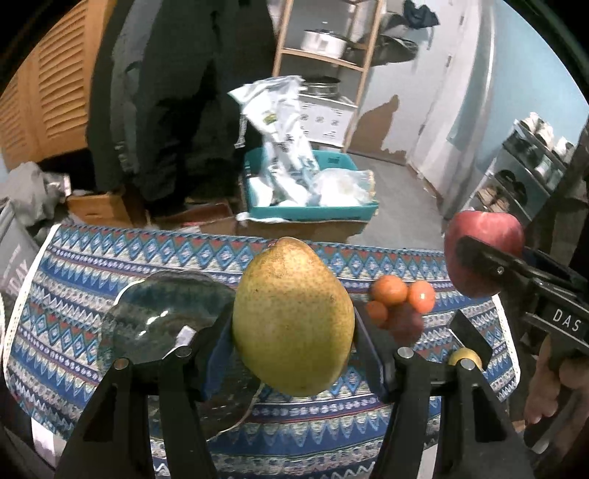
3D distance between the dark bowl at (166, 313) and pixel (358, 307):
31.6 cm
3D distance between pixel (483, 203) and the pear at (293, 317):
129.9 cm
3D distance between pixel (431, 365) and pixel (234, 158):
61.2 cm
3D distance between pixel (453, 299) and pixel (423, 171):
157.7 cm
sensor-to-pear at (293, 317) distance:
8.3 cm
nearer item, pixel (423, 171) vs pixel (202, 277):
Pixel (202, 277)
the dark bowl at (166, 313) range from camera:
30.5 cm
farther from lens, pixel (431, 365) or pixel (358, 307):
Pixel (358, 307)
